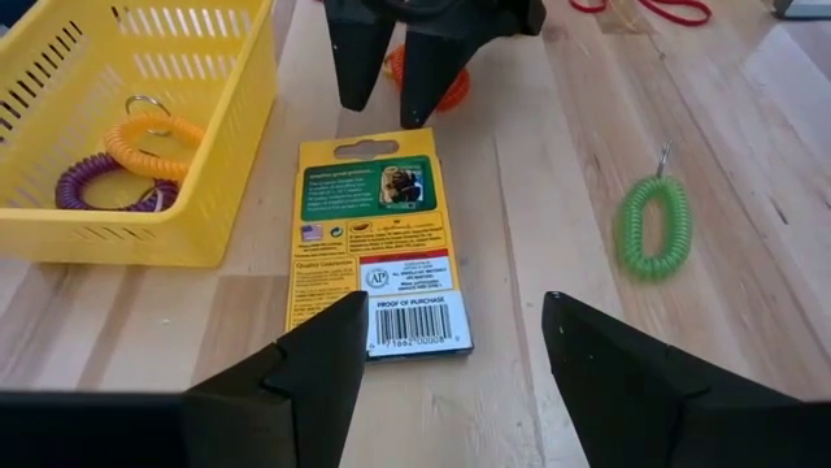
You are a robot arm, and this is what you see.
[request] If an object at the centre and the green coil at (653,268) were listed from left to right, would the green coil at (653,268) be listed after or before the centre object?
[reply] after
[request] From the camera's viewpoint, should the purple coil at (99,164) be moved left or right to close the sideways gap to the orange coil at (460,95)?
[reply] right
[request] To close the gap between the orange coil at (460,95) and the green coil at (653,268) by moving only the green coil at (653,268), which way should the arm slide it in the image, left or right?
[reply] left
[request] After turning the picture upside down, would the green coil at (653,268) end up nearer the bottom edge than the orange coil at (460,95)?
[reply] no
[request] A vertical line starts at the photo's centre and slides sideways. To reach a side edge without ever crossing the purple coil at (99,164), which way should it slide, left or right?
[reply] right
